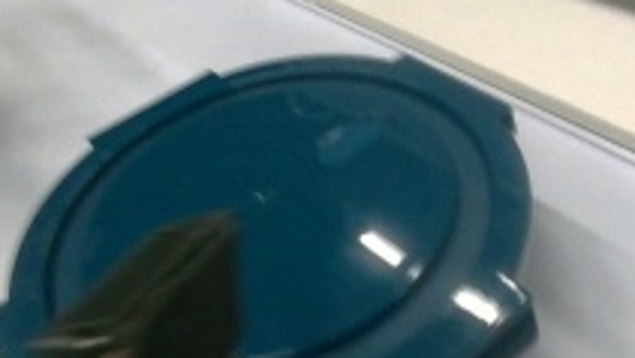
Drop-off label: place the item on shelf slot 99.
Operator: At what distance from the camera does the surface at column 58, row 290 appear? In mm, please.
Robot: Approximately 185 millimeters
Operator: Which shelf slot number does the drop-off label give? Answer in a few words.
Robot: Slot 99
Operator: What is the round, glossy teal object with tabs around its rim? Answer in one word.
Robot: Lid
Operator: the surface at column 323, row 296 vs the surface at column 504, row 79, which is further away
Robot: The surface at column 504, row 79
Operator: Determine the additional camera distance of the surface at column 621, row 19 over the surface at column 404, row 154. In mm, please.
Robot: Approximately 121 millimeters
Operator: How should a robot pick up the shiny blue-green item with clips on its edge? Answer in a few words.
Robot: Grip it by its rim
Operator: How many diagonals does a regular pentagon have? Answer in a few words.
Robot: Five diagonals
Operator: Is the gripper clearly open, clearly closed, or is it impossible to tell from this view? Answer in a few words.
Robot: Impossible to tell
